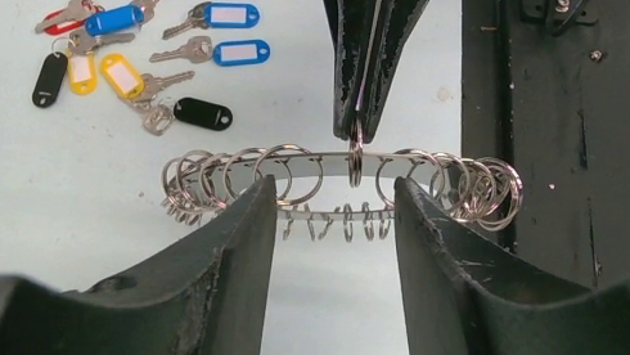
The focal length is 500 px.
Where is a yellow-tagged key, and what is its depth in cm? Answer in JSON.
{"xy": [121, 73], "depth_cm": 41.4}
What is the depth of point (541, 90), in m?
0.424
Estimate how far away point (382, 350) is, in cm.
35.1
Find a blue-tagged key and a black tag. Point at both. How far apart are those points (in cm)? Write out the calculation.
Blue-tagged key: at (229, 53), depth: about 42.6 cm
Black tag: at (198, 112), depth: about 40.4 cm
Gap across the image: about 5.5 cm
Depth gap = 42.6 - 40.4 = 2.2 cm
Straight-line distance = sqrt(gap across the image^2 + depth gap^2) = sqrt(5.5^2 + 2.2^2) = 5.9 cm
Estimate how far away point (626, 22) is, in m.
0.449
